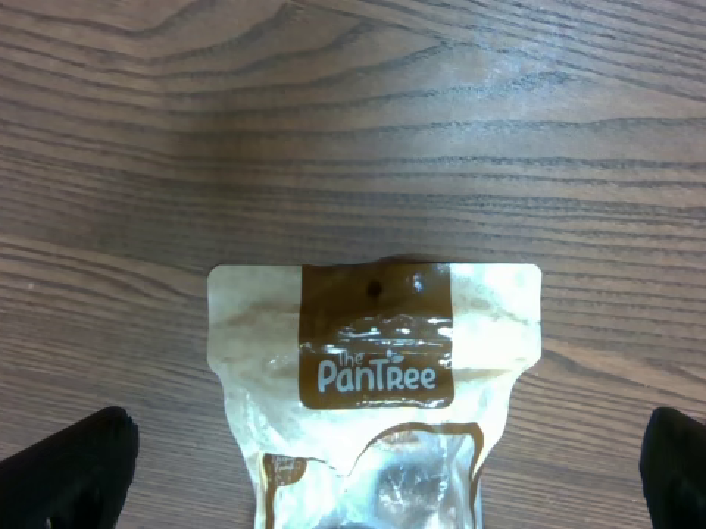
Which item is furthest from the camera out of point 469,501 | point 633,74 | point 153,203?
point 469,501

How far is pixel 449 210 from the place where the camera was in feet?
0.707

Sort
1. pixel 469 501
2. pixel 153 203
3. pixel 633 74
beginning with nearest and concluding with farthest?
pixel 633 74 → pixel 153 203 → pixel 469 501

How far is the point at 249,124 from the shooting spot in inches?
8.24

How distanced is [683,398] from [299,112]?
0.789 feet

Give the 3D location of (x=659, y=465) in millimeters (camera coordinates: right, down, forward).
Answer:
(52, 34, 78)

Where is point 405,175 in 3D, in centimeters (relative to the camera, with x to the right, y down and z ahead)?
(2.3, -4.0, 21.2)

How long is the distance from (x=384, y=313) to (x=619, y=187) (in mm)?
121

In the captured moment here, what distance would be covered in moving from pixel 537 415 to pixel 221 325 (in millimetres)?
167

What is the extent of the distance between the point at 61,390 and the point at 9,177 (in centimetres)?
10.9

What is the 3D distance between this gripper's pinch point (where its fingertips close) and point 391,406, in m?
0.123

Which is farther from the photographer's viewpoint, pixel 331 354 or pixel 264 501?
pixel 264 501

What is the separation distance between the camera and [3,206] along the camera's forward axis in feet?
0.743

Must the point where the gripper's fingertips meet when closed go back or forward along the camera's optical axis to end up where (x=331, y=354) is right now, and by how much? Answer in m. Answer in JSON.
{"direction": "forward", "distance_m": 0.121}

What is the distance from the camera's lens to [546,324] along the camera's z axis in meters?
0.229

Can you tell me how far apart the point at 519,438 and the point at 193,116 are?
0.227m

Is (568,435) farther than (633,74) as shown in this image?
Yes

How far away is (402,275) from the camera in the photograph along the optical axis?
0.219 metres

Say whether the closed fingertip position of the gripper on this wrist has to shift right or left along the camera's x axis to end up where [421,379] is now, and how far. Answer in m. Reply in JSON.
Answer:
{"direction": "right", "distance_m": 0.026}

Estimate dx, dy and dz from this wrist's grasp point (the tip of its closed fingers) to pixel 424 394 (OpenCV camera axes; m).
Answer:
(0.027, 0.024, 0.117)

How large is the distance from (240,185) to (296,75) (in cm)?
5.4

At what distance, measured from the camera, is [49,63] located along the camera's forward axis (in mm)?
207

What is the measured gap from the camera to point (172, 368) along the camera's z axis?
247 mm

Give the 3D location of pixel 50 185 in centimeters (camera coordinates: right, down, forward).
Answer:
(-13.6, -3.6, 22.3)

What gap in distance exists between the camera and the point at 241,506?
0.893 ft

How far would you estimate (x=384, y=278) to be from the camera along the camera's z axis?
220 millimetres

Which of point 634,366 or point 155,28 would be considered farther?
point 634,366
